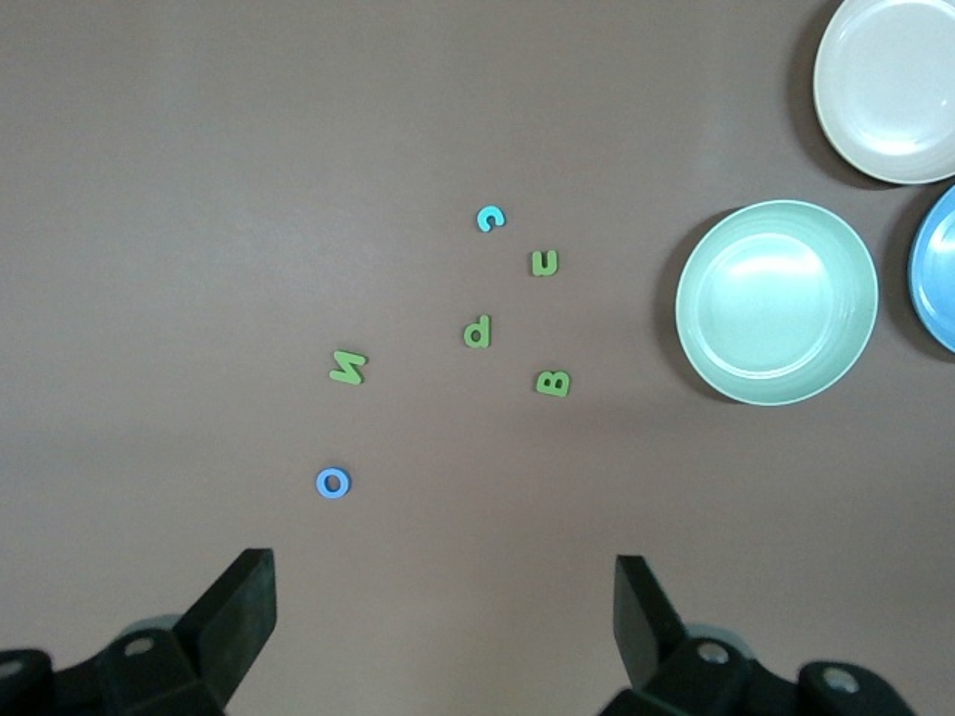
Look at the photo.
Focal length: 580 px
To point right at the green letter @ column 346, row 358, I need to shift 5.0 in to the left and 1.2 in up.
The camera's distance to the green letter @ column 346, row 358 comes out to 22.8 in.
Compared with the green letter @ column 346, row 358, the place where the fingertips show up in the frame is lower.
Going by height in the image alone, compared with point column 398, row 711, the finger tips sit higher.
